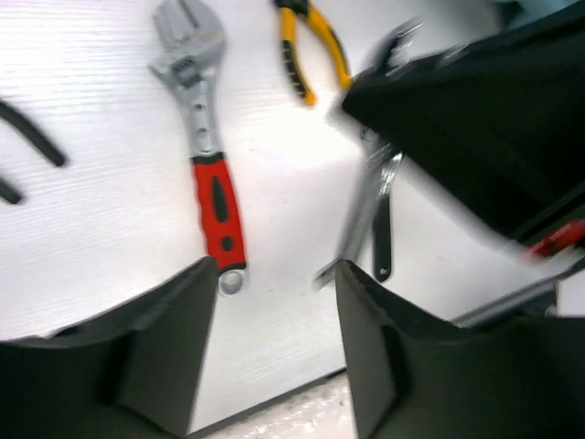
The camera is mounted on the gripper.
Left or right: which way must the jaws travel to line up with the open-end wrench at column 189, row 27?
Left
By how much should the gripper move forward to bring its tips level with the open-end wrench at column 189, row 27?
~0.217 m
